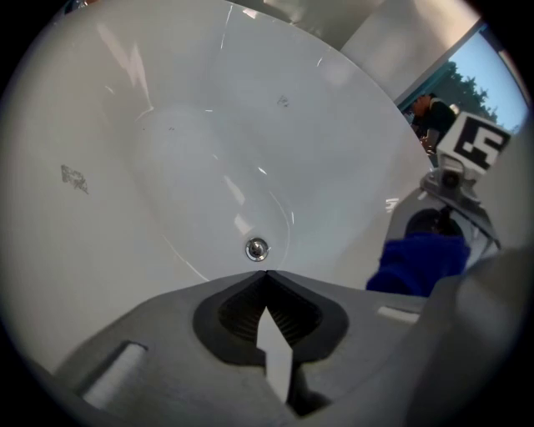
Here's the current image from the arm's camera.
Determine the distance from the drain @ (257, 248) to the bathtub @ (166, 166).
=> roughly 38.8 cm
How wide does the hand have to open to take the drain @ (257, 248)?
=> roughly 6.4 cm
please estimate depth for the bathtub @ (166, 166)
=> roughly 32.8 cm
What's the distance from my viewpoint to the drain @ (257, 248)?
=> roughly 34.8 cm
